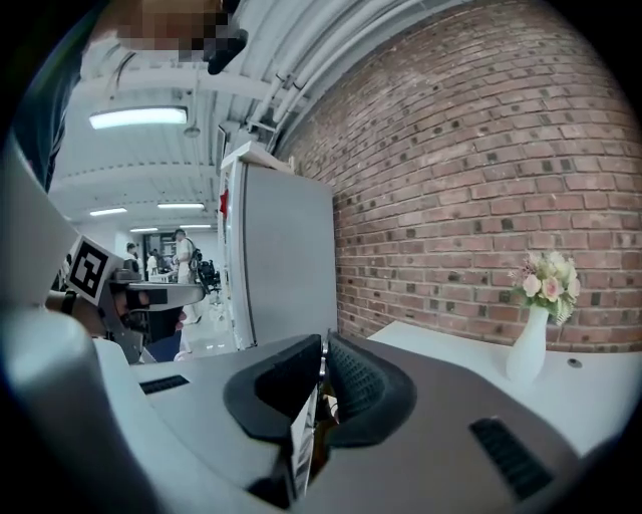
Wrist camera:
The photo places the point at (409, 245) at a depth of sixty-two centimetres.
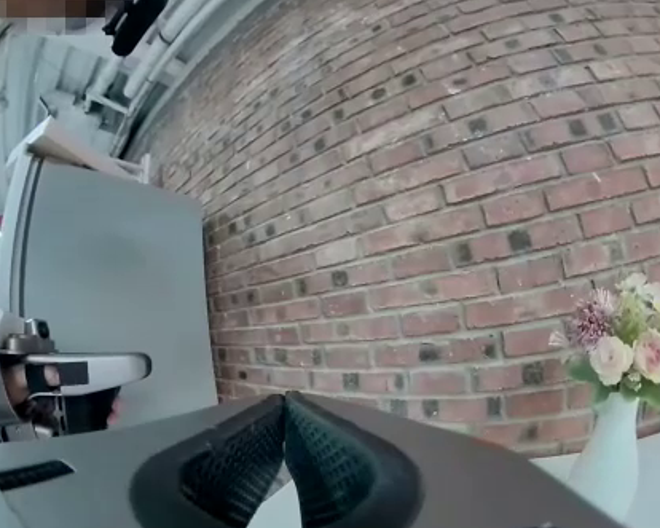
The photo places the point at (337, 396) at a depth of fifty-four centimetres.
